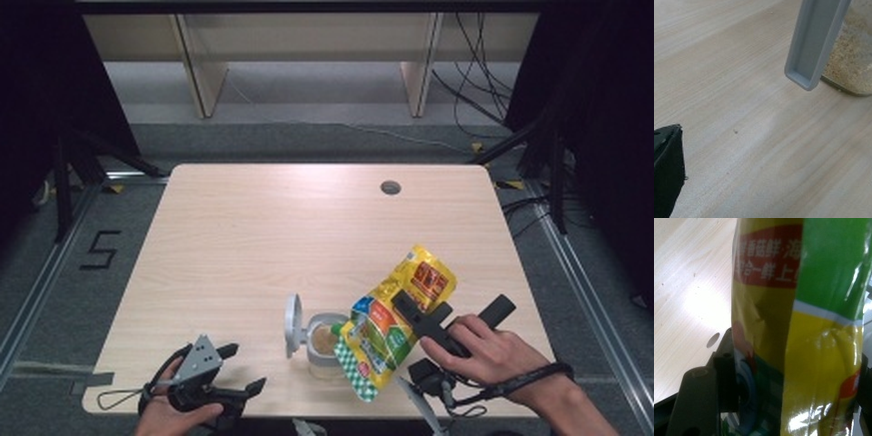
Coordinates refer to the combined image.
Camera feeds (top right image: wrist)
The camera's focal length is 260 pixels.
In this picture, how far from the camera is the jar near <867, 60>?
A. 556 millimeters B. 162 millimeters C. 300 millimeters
B
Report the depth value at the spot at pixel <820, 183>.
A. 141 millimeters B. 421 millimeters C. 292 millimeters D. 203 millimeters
A
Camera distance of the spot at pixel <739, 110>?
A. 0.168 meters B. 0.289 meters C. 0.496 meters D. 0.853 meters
A
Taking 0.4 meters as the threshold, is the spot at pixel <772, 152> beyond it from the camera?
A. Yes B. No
B
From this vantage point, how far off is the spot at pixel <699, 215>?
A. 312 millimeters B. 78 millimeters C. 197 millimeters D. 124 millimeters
D
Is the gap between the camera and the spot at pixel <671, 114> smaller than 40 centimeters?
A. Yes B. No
A
